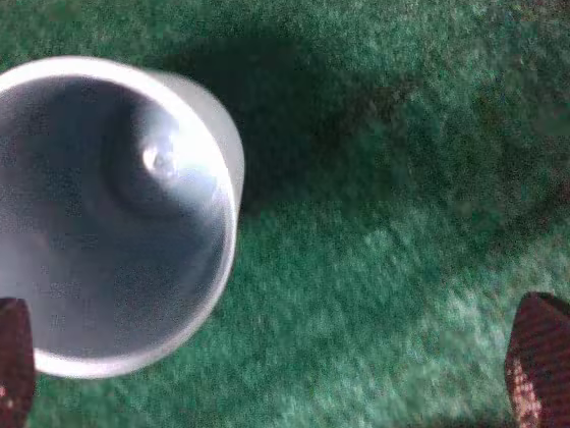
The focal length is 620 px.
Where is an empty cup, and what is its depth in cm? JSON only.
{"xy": [81, 216], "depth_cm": 22.2}
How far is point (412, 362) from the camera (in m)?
0.26
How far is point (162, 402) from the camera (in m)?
0.27
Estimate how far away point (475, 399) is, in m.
0.26
